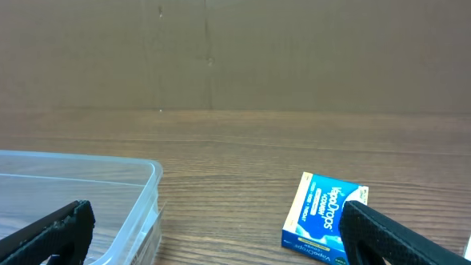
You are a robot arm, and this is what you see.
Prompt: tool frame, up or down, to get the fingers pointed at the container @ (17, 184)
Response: down

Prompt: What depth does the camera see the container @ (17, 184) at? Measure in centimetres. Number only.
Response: 32.9

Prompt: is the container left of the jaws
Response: Yep

